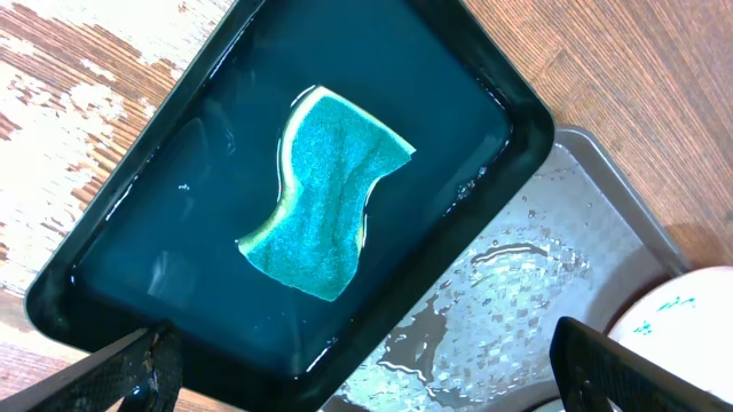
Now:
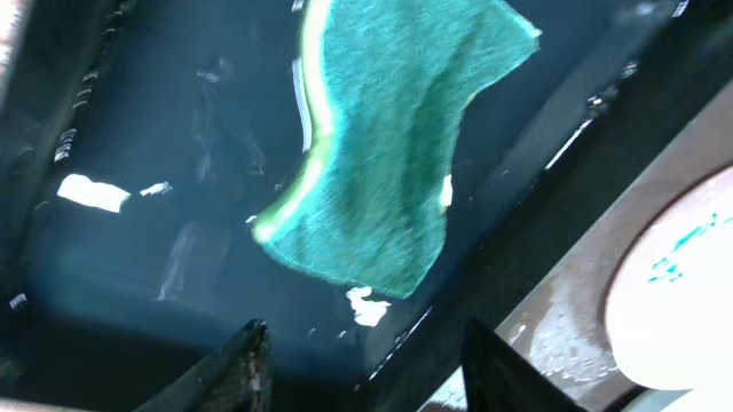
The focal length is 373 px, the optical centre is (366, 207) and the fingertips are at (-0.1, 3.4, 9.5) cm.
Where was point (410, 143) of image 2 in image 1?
[338, 203]
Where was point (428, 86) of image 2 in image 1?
[349, 173]
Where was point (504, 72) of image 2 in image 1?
[392, 169]
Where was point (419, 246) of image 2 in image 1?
[342, 268]
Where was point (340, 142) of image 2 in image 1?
[297, 199]
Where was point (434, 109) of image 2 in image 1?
[352, 185]
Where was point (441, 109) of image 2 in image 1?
[356, 185]
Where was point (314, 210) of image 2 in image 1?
[277, 237]
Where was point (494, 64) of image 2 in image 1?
[386, 165]
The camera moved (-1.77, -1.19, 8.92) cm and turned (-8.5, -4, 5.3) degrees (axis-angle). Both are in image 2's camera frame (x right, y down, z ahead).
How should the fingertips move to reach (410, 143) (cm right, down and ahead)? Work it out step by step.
In image 1: (338, 203)
Lens distortion: small
Without the rotation = (338, 203) rotated by (8.5, 4, -5.3) degrees = (361, 149)
Shift in x = 361 − 410 = -49 px
Pixels from centre = 361 − 366 = -5 px
Depth = (focal length × move right − pixels from centre × move ahead) ÷ shift = (373 × (-1.77) − (-5) × 8.92) ÷ (-49) = (-660.21 − (-44.6)) ÷ (-49) = -615.61 ÷ (-49) = 12.6 cm
Right of the camera = (x − centre x) × depth ÷ focal length = (410 − 366) × 12.6 ÷ 373 = 1.5 cm
Down from the camera = (y − centre y) × depth ÷ focal length = (143 − 207) × 12.6 ÷ 373 = -2.2 cm
Offset = (right, down, depth) − fingertips = (1.5, -2.2, 12.6) − (-0.1, 3.4, 9.5) = (1.6, -5.6, 3.1) cm
Would the fingertips close on that exact spot? no
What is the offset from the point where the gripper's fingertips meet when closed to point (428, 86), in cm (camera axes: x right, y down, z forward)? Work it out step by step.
In image 1: (349, 173)
Lens distortion: small
Without the rotation = (349, 173) rotated by (8.5, 4, -5.3) degrees = (369, 117)
Shift in x = 369 − 428 = -59 px
Pixels from centre = 369 − 366 = 3 px
Depth = (focal length × move right − pixels from centre × move ahead) ÷ shift = (373 × (-1.77) − 3 × 8.92) ÷ (-59) = (-660.21 − 26.76) ÷ (-59) = -686.97 ÷ (-59) = 11.6 cm
Right of the camera = (x − centre x) × depth ÷ focal length = (428 − 366) × 11.6 ÷ 373 = 1.9 cm
Down from the camera = (y − centre y) × depth ÷ focal length = (86 − 207) × 11.6 ÷ 373 = -3.8 cm
Offset = (right, down, depth) − fingertips = (1.9, -3.8, 11.6) − (-0.1, 3.4, 9.5) = (2.0, -7.2, 2.1) cm
Would the fingertips close on that exact spot? no
